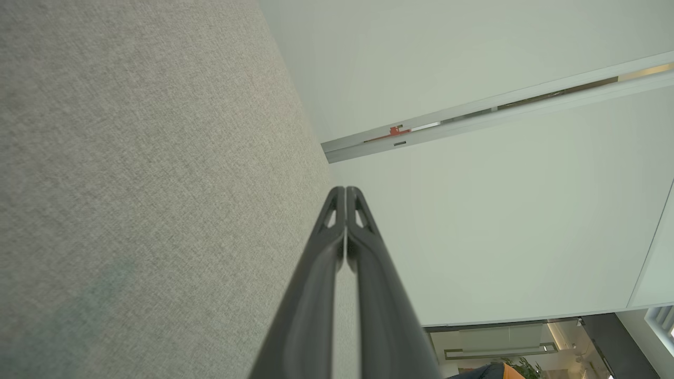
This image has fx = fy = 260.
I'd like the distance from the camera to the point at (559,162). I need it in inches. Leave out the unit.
27.7

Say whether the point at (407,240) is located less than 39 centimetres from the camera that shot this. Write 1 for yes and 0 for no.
0

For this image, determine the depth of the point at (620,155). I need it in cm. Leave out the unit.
66.6

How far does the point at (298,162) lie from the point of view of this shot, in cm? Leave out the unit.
33.3

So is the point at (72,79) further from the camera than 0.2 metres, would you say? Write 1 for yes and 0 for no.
0

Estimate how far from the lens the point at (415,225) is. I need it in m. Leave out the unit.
0.889

